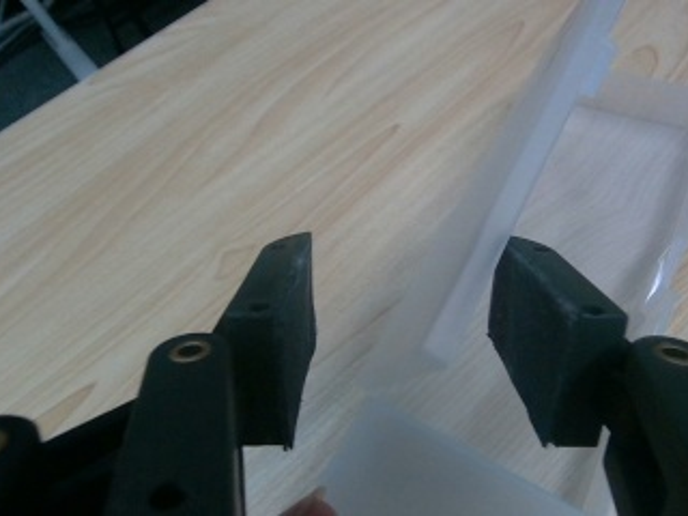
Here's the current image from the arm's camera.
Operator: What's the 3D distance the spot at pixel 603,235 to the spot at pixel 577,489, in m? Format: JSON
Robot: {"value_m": 0.093}
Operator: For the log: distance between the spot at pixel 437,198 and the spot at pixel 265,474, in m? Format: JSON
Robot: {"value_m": 0.127}
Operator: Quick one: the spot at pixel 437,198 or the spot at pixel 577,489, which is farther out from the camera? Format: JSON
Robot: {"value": "spot at pixel 437,198"}
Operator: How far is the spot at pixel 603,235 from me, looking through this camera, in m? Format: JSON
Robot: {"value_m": 0.177}
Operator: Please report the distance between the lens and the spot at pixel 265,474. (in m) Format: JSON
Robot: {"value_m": 0.159}
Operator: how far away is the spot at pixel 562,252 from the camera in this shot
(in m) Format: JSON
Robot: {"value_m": 0.177}
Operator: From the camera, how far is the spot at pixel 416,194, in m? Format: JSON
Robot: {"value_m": 0.205}
